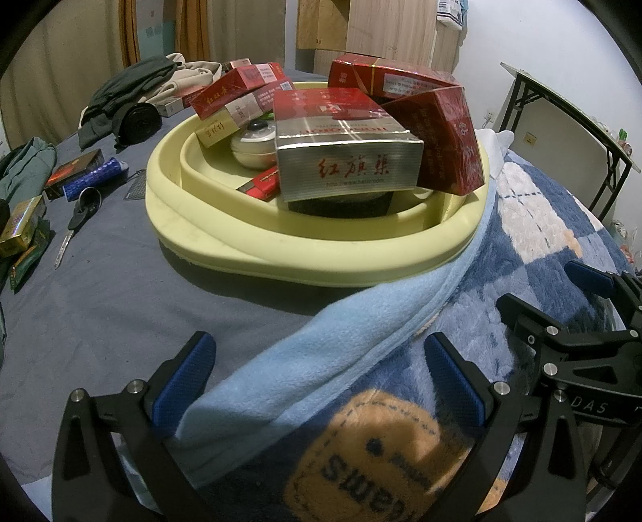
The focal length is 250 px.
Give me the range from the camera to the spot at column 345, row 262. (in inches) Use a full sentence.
The depth of the spot at column 345, row 262 is 3.9 in.

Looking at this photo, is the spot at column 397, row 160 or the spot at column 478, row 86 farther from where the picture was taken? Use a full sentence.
As for the spot at column 397, row 160 and the spot at column 478, row 86, the farther away is the spot at column 478, row 86.

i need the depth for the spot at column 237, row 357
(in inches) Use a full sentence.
The spot at column 237, row 357 has a depth from the camera of 4.2 in.

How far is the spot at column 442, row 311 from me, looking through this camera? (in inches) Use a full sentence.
The camera sees the spot at column 442, row 311 at a depth of 5.1 in.

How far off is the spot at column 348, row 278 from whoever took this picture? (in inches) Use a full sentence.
Seen from the camera, the spot at column 348, row 278 lies at a depth of 4.0 in.

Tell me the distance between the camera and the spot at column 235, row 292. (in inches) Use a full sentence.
Looking through the camera, the spot at column 235, row 292 is about 5.0 in away.

